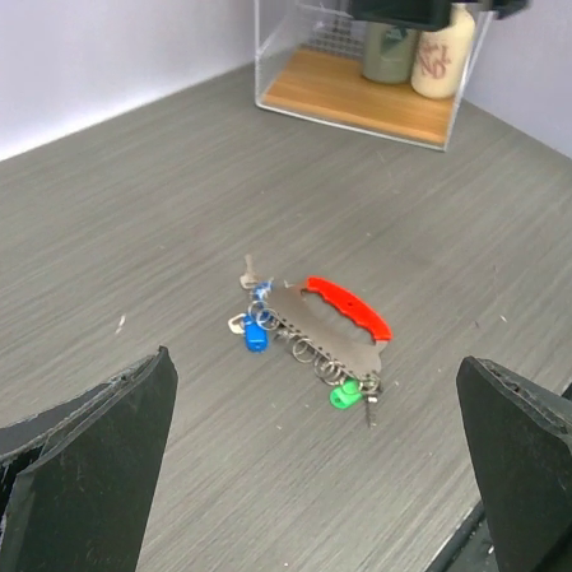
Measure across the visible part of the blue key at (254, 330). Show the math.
True size: about 3.9 cm
Opposite edges: (253, 316), (258, 352)
Size in pixels = sqrt((258 - 253)^2 + (352 - 316)^2) = 36 px
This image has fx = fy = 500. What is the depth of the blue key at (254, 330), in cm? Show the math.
Distance from the camera = focal length * true size / size in pixels = 500 * 3.9 / 36 = 54.2 cm
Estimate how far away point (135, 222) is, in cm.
60.4
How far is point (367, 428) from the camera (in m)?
0.473
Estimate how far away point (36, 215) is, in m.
0.597
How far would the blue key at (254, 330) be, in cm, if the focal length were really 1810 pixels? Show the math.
Distance from the camera = focal length * true size / size in pixels = 1810 * 3.9 / 36 = 196.1 cm
